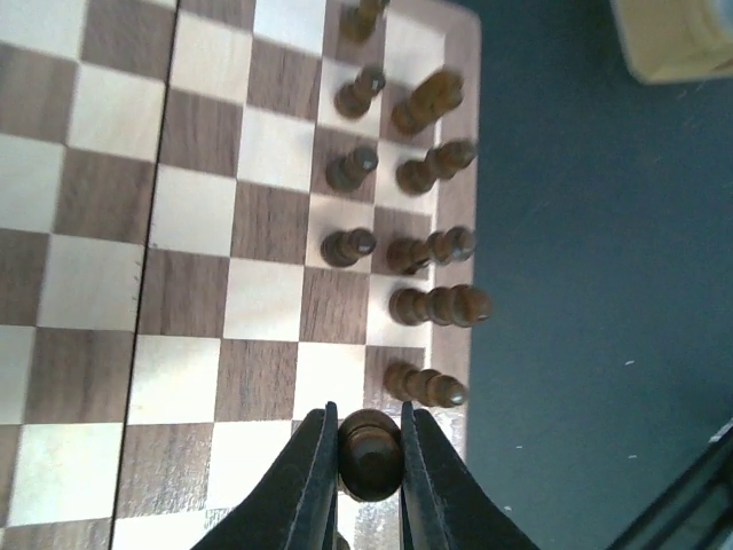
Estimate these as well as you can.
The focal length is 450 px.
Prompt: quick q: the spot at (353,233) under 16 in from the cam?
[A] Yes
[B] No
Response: A

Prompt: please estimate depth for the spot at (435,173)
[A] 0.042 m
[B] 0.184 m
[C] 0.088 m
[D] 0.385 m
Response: B

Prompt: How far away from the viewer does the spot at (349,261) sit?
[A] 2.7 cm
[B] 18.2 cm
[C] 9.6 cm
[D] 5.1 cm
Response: B

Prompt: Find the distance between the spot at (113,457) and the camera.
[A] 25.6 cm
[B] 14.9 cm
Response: B

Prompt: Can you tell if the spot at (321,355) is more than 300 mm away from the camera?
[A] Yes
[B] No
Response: B

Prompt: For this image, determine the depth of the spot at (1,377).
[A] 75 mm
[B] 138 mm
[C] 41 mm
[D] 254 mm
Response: B

